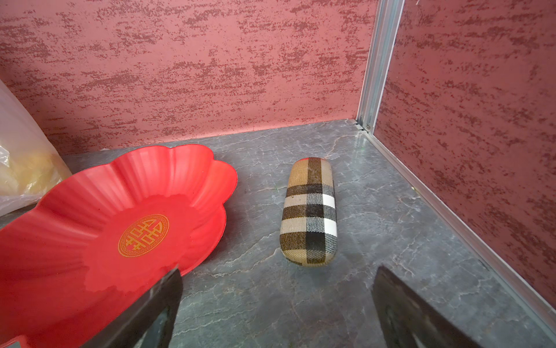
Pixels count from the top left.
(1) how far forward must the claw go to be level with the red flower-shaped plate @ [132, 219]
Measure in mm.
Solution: About 161 mm.
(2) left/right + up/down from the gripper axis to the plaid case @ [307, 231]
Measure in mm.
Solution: Aligning the claw with the plaid case @ [307, 231] in gripper coordinates takes 34 mm right and 54 mm down.
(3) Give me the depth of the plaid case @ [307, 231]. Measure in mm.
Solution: Its depth is about 202 mm.
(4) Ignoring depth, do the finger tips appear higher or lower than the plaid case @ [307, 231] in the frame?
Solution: The finger tips are lower in the frame.
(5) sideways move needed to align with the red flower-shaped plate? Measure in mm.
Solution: 209 mm left or so.
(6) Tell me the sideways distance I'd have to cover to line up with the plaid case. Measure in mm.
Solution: Approximately 34 mm right.
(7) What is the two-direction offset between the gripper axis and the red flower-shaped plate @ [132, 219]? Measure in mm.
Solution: It's 209 mm left and 98 mm down in the gripper's frame.
